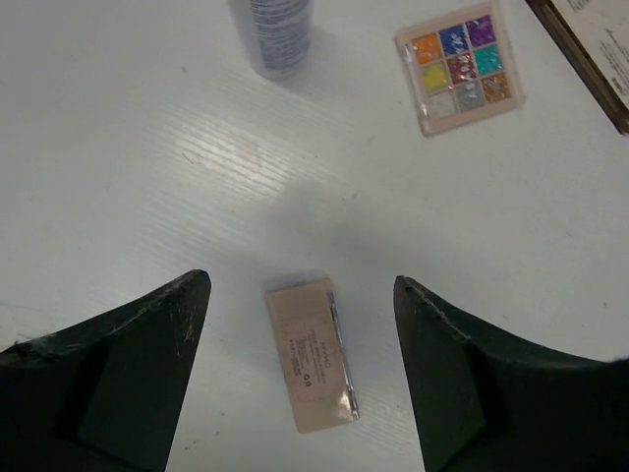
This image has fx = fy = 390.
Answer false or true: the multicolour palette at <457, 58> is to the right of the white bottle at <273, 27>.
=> true
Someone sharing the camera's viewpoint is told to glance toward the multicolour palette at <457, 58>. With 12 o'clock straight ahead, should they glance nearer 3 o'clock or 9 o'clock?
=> 3 o'clock
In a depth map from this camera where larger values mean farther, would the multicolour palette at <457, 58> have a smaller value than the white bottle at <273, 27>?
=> no
